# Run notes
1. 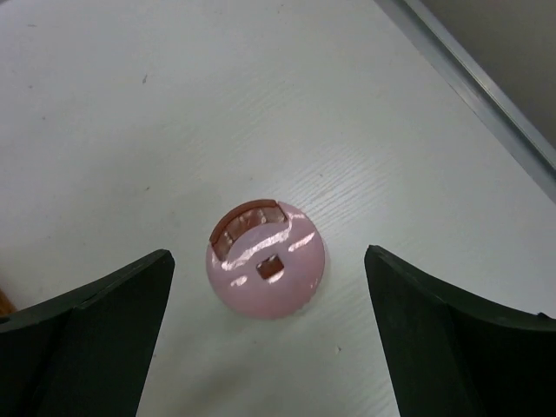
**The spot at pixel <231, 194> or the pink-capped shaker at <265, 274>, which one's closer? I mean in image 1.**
pink-capped shaker at <265, 274>

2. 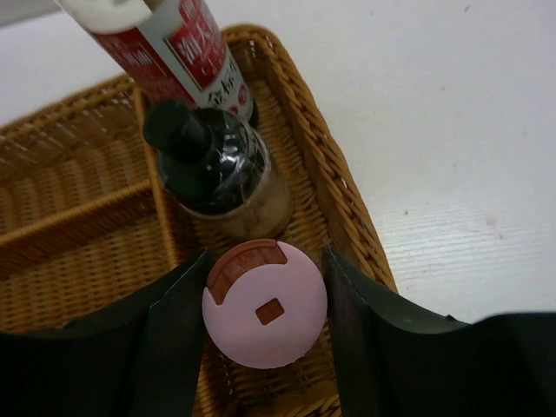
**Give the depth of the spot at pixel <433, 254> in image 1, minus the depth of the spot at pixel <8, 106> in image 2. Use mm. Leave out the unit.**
-156

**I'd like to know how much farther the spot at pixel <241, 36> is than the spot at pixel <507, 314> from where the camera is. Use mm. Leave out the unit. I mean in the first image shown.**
198

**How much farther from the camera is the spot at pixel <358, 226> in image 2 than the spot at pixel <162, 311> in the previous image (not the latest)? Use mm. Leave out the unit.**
78

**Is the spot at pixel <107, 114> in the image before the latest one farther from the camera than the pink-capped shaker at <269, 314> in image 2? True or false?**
true

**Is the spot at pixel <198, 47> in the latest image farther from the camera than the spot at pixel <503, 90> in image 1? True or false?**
false

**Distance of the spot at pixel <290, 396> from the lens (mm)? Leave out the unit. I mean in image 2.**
237

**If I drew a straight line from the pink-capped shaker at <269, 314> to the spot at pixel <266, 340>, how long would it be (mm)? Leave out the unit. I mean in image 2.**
9

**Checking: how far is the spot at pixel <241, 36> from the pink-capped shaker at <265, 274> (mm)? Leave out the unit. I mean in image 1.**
220

